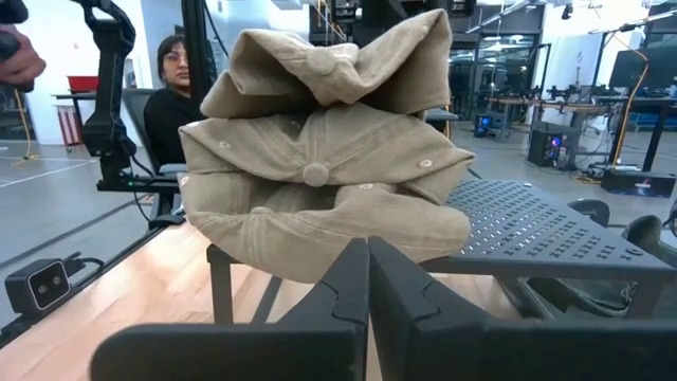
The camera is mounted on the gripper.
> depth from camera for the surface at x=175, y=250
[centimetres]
53.4 centimetres
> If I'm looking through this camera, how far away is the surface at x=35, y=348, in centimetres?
33.6 centimetres
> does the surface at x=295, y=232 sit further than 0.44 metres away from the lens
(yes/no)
no
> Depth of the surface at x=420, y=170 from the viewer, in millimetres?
214 millimetres
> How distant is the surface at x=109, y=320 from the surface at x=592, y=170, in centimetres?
435.8 centimetres
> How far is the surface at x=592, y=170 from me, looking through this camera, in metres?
3.581 metres
